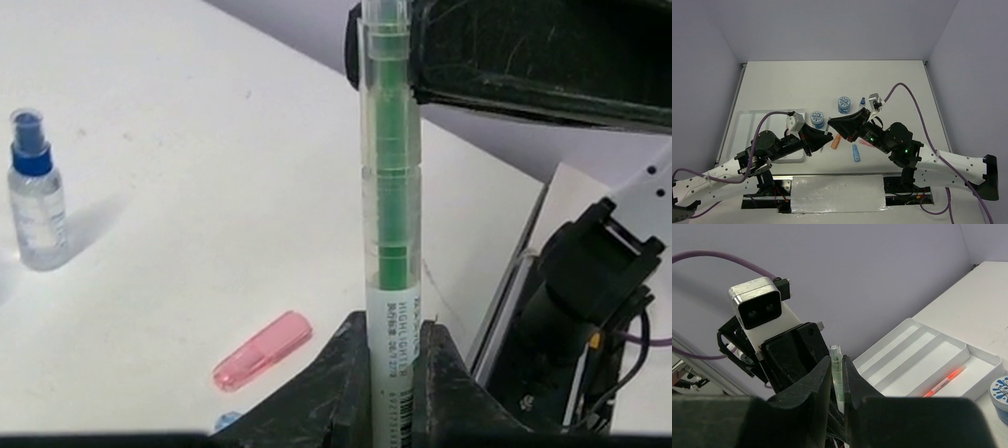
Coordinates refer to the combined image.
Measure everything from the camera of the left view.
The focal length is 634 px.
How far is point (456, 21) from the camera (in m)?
0.095
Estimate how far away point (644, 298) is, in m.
0.469
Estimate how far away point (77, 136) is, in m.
0.557
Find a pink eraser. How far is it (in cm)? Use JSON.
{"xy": [261, 348], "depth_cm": 46.5}
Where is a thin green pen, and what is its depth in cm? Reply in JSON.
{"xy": [395, 194], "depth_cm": 10.2}
